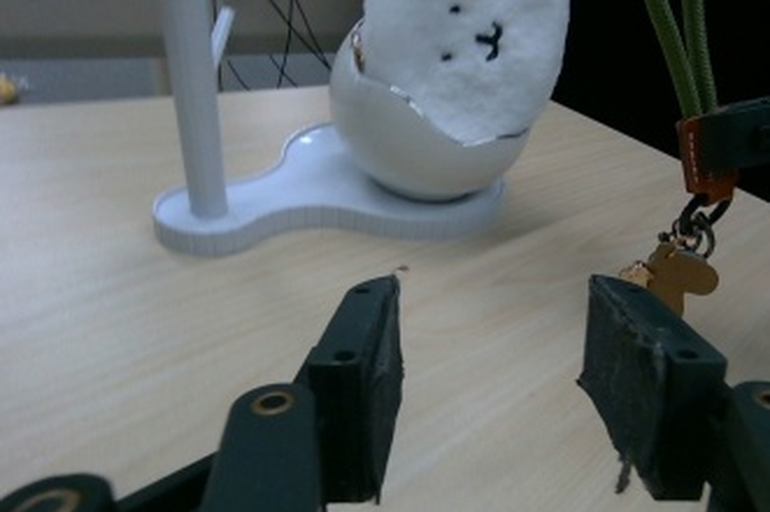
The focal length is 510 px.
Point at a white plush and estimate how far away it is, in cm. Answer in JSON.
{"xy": [478, 77], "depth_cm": 31.1}
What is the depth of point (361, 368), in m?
0.074
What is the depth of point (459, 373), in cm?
24.2
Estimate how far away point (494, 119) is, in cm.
31.6
